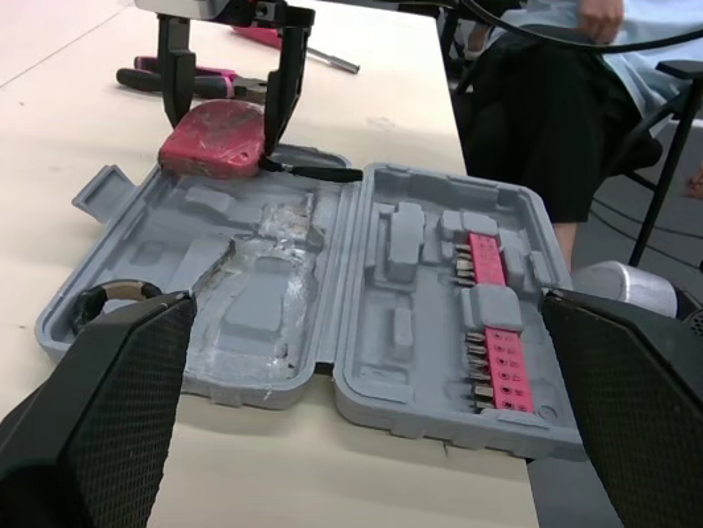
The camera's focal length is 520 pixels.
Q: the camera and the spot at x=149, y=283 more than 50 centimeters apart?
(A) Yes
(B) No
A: (B) No
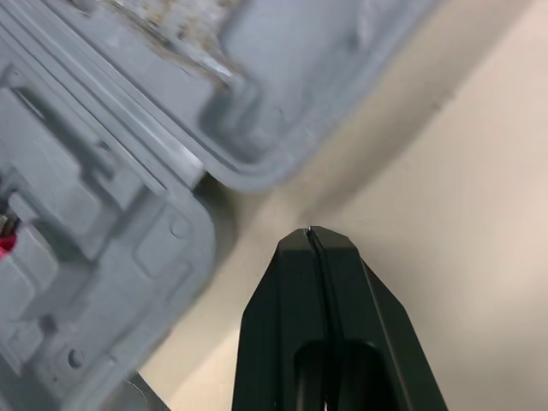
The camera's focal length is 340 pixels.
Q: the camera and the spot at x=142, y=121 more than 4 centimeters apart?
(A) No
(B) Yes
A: (B) Yes
